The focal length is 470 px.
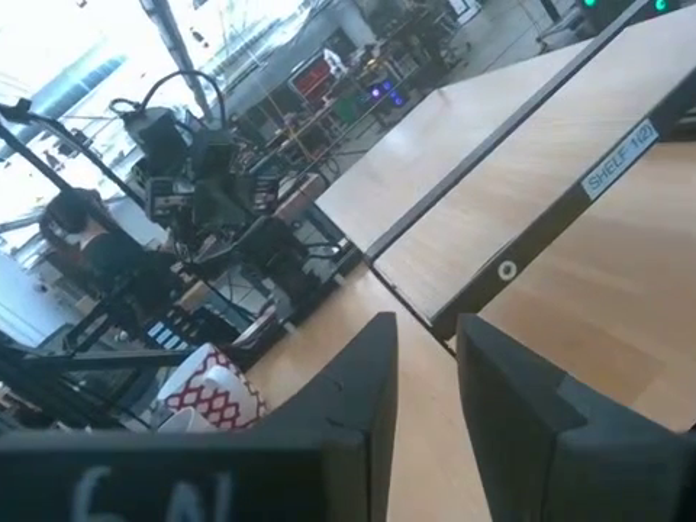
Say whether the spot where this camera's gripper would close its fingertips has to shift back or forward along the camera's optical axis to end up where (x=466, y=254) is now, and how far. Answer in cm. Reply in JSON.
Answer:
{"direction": "forward", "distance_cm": 8.6}

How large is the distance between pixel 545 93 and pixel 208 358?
465 mm

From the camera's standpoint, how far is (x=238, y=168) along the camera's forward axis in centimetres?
69.7

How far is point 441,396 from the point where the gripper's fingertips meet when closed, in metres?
0.288

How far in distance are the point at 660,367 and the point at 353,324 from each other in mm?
398

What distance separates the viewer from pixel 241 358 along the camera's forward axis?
0.761m

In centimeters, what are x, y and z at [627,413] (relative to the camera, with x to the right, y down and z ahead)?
(3.8, 2.1, 6.0)

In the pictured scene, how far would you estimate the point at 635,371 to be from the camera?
26.1 cm

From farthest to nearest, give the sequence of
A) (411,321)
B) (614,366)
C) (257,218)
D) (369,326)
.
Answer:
(257,218), (411,321), (614,366), (369,326)

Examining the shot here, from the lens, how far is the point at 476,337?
0.092 meters

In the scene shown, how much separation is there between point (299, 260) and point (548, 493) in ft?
2.351

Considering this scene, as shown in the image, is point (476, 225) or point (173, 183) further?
point (173, 183)

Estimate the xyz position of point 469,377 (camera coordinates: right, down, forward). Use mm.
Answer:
(25, 24, 96)

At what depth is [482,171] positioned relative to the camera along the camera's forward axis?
9.86 inches

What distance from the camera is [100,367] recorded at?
2.349ft

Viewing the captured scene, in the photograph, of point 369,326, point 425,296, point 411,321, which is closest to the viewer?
point 369,326

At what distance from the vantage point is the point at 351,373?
73 millimetres

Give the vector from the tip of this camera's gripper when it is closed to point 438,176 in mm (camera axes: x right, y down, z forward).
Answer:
(39, -74, 191)

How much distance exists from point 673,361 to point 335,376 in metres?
0.258

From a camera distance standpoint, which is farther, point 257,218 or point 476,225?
point 257,218

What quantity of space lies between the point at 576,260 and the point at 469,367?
326mm

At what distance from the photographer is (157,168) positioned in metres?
0.655

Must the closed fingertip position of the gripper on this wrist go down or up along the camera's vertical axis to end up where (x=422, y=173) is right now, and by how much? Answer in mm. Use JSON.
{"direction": "up", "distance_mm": 82}

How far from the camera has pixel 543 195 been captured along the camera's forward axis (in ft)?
0.610

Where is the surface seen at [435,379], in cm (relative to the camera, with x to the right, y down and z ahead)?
(7.6, 10.2, 39.6)

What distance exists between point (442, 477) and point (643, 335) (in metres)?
0.160

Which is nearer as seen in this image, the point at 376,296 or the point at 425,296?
the point at 425,296
